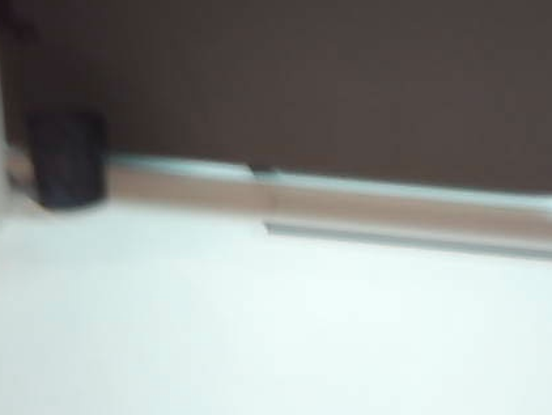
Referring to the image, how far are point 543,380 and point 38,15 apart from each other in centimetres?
64.4

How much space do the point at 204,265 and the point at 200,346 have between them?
0.13 metres

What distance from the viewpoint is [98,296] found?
525 mm

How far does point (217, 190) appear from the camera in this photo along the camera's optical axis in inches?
29.49

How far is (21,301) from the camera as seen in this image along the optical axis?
20.22 inches

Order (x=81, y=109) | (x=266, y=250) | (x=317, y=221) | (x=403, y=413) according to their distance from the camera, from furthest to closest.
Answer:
(x=81, y=109) > (x=317, y=221) > (x=266, y=250) > (x=403, y=413)

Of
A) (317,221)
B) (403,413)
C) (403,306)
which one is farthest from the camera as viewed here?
(317,221)

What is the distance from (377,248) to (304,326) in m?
0.17

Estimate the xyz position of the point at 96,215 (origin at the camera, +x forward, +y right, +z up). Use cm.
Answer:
(66.7, -19.4, -0.9)

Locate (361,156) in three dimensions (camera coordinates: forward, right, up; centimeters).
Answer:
(73.4, 10.6, 6.3)

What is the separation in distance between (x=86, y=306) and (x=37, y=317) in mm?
38

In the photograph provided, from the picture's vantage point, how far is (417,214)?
71.8 centimetres

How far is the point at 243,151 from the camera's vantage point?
75.2cm

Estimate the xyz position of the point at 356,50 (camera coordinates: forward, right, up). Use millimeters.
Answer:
(675, 91, 175)

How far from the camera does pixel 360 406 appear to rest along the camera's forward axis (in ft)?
1.35

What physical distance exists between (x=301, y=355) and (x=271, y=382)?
0.133 ft

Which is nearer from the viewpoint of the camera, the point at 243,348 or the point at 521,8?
the point at 243,348

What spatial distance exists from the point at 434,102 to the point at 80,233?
1.367 feet

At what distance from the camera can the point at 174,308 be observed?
0.52 m

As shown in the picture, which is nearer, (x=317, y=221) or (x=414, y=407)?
(x=414, y=407)

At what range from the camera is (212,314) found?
1.664ft

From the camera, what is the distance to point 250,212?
0.69m

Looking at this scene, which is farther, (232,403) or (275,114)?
(275,114)
